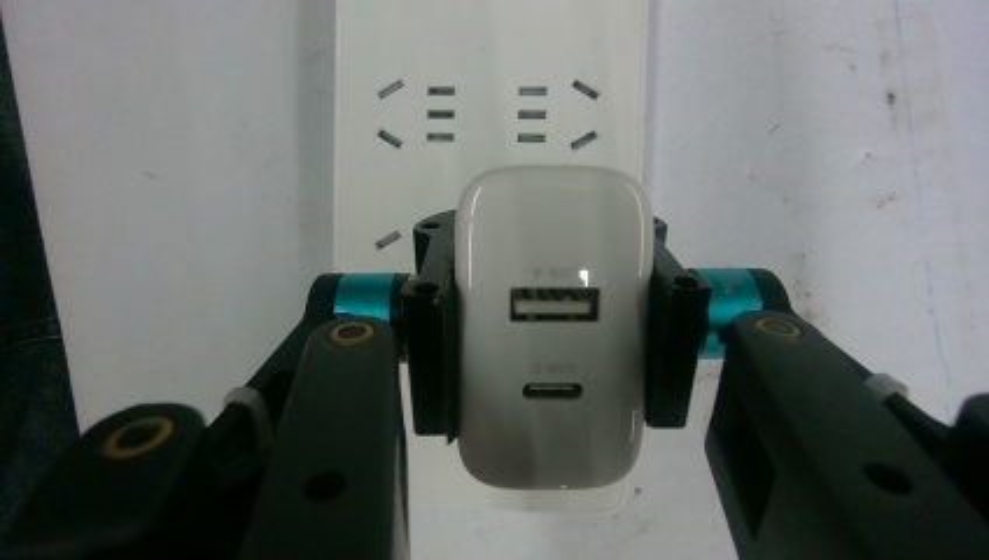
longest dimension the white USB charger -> 61 millimeters.
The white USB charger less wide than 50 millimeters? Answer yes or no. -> Yes.
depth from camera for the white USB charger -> About 93 millimeters.
